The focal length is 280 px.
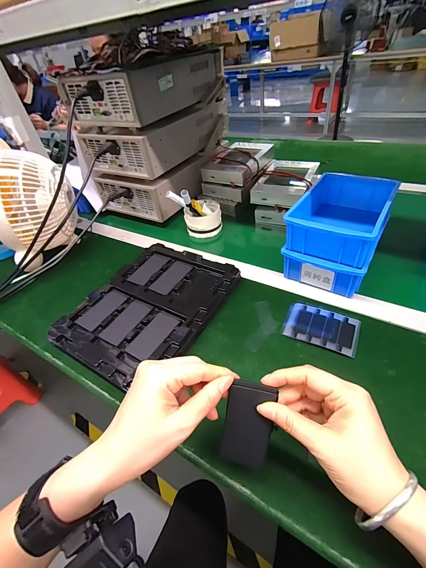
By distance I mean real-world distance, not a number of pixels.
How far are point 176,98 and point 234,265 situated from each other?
411 millimetres

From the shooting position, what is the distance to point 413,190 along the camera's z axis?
703mm

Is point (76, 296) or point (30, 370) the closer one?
point (76, 296)

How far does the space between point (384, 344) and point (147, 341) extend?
0.34 metres

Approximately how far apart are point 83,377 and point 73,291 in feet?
0.69

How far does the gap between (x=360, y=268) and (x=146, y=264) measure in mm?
385

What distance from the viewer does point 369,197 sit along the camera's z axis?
0.53 meters

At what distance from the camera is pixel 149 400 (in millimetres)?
220

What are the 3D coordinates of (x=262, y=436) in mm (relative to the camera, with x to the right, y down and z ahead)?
(47, 144, 262)

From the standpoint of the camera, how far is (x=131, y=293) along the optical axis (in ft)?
1.66

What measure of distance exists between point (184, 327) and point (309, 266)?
0.764 ft

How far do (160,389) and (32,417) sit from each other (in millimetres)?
1322

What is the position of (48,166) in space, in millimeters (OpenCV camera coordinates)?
(-361, -258, 607)

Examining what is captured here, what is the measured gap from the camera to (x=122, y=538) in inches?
8.63

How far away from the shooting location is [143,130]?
1.947 feet

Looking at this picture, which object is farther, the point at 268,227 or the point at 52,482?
the point at 268,227

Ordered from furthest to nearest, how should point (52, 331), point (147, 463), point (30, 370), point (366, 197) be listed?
point (30, 370)
point (366, 197)
point (52, 331)
point (147, 463)

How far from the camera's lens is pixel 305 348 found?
40.1 centimetres

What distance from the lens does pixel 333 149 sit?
98.5 centimetres

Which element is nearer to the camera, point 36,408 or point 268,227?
point 268,227

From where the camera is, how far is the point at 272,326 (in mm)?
443

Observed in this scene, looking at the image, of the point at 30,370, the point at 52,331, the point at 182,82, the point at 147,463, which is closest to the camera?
the point at 147,463

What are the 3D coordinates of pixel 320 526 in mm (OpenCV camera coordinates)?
(102, 230, 262)
